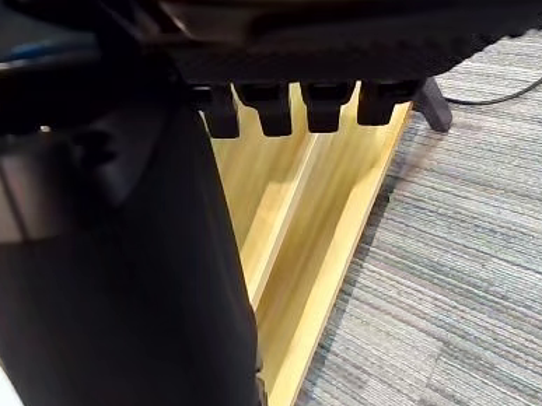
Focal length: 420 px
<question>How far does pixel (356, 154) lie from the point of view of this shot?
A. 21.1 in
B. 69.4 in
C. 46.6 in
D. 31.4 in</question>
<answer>A.</answer>
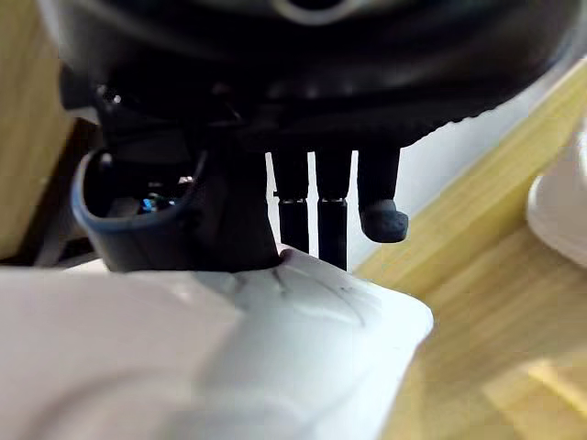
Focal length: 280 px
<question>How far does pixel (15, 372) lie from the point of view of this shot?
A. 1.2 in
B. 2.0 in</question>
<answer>B.</answer>
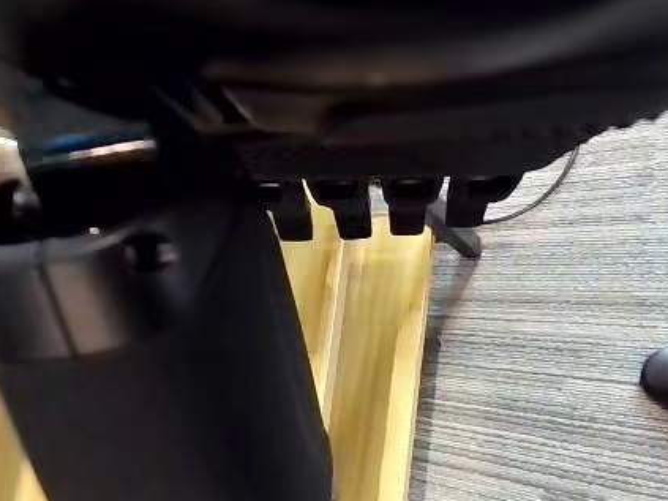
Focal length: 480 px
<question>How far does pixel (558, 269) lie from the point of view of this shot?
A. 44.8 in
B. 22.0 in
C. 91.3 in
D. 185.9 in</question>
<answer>B.</answer>
